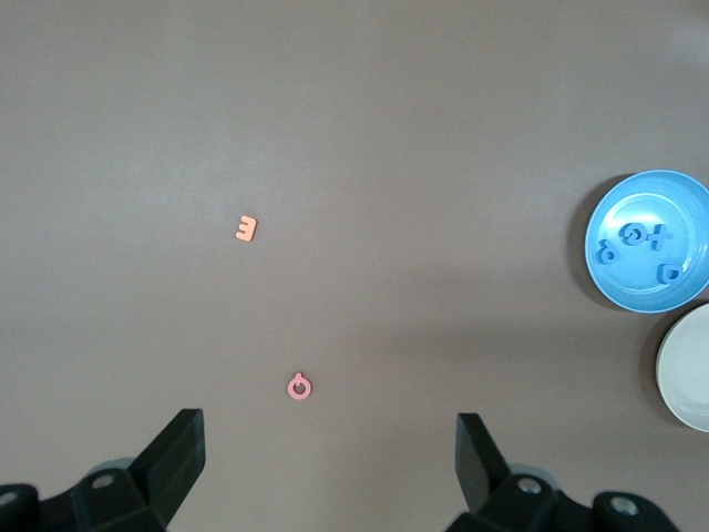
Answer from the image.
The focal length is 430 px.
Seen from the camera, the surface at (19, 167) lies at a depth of 576 mm.
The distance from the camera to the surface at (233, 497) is 634 mm.
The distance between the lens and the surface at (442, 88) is 584 mm.
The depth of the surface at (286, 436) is 627 mm.
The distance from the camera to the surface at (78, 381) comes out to 608 mm.
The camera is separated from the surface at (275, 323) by 609 mm.
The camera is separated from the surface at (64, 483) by 623 mm.
